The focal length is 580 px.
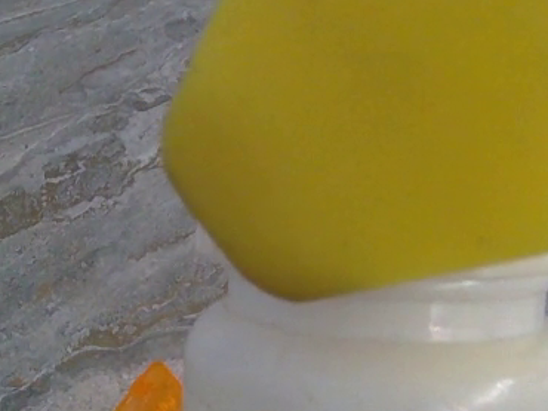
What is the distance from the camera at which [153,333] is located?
30.5 centimetres

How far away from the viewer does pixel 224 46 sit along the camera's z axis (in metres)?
0.036

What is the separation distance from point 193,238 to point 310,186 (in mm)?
312

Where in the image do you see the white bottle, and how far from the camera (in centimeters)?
(379, 380), 4.9 centimeters

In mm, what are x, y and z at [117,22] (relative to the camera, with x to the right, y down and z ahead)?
(-113, -133, 452)

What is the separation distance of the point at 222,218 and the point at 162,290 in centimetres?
29.0

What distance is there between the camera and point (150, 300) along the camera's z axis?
316mm

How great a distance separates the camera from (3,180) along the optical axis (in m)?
0.354

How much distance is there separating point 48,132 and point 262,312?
35.5 cm

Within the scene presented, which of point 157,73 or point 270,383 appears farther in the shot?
point 157,73

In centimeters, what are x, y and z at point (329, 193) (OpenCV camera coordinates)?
(0.3, -0.1, 3.5)

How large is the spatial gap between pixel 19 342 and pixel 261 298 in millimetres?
275

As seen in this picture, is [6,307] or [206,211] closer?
[206,211]

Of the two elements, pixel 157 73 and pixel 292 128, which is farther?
pixel 157 73

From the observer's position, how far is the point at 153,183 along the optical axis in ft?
1.196

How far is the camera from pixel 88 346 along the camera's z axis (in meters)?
0.298

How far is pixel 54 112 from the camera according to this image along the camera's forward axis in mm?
390

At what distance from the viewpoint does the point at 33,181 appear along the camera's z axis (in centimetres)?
35.6
